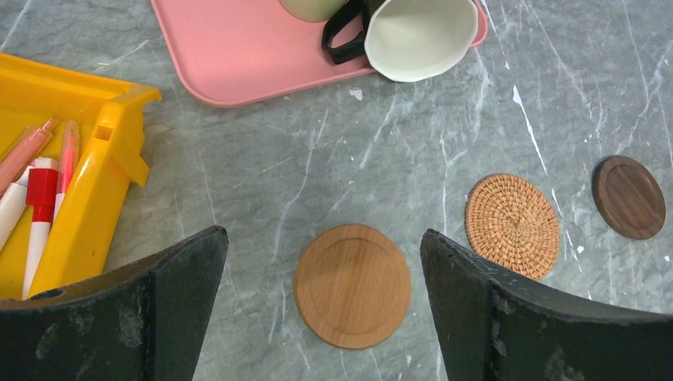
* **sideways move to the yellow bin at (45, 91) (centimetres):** 17 left
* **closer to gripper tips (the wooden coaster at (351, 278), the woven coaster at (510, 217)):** wooden coaster
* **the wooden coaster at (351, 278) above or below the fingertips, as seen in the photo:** below
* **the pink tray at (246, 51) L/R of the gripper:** left
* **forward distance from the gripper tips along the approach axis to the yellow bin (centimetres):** 10
